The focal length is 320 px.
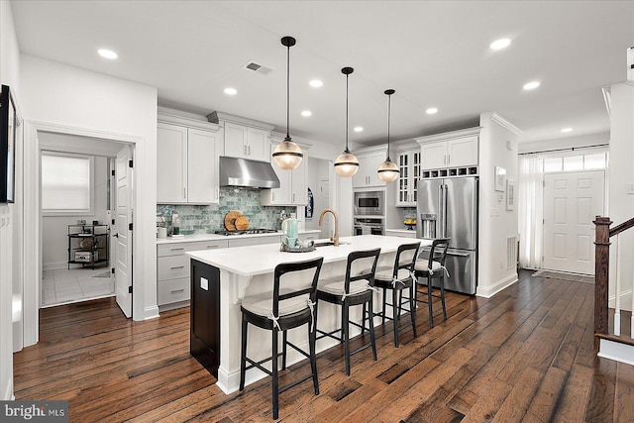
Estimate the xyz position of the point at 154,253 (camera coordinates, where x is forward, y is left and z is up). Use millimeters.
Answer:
(3742, 1902, -486)

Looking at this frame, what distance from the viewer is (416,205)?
5.71m

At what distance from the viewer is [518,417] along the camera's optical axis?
2.01m

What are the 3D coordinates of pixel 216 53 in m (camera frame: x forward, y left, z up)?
(2.97, 0.93, 1.46)

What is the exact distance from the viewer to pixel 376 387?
7.61ft

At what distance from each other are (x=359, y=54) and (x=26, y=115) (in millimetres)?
3105

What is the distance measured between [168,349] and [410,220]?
4.60 metres

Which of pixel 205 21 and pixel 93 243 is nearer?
pixel 205 21

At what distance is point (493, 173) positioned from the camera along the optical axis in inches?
191

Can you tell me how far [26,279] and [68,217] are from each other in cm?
444

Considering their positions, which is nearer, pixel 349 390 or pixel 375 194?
pixel 349 390

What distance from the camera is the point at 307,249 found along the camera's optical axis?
2.92 m

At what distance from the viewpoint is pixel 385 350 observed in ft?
9.63

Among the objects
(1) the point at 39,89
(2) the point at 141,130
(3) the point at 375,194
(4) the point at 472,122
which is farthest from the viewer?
(3) the point at 375,194

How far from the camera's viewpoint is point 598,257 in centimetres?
290

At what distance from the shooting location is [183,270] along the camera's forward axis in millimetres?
4047

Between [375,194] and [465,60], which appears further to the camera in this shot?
[375,194]

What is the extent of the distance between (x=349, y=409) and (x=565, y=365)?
6.44ft

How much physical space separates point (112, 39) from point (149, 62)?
0.42 m

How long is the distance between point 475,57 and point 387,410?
3.06 metres

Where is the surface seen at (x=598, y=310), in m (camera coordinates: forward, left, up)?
(2.87, -2.52, -0.89)

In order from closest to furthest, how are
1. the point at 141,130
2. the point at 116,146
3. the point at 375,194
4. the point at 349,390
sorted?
the point at 349,390 < the point at 141,130 < the point at 116,146 < the point at 375,194

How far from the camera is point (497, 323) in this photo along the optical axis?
3.64m
